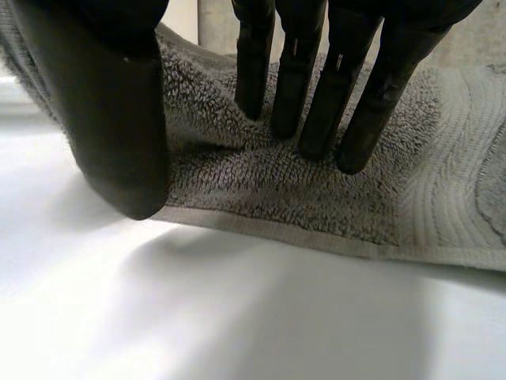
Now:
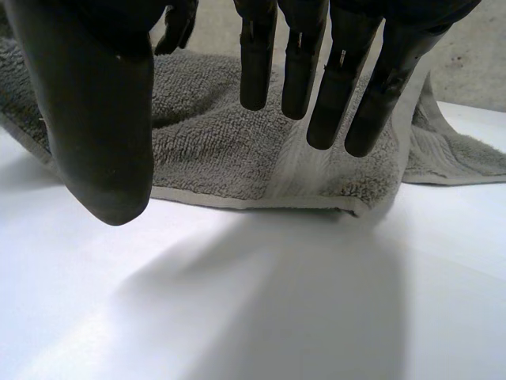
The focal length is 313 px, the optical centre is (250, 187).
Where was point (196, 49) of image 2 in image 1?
hidden
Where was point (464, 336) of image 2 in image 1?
out of view
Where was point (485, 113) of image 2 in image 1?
out of view
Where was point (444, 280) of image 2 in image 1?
out of view
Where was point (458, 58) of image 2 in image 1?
out of view
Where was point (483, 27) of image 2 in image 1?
out of view
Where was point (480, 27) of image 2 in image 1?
out of view
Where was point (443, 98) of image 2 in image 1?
out of view
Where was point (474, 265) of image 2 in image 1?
out of view
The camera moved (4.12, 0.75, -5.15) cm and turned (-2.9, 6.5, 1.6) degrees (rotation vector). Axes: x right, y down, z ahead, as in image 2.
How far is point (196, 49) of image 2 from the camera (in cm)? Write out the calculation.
Same point in image 1: hidden, so can't triangulate
Depth ≈ 83.6 cm
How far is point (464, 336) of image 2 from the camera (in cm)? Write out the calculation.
Same point in image 1: out of view, so can't triangulate
Depth ≈ 20.2 cm
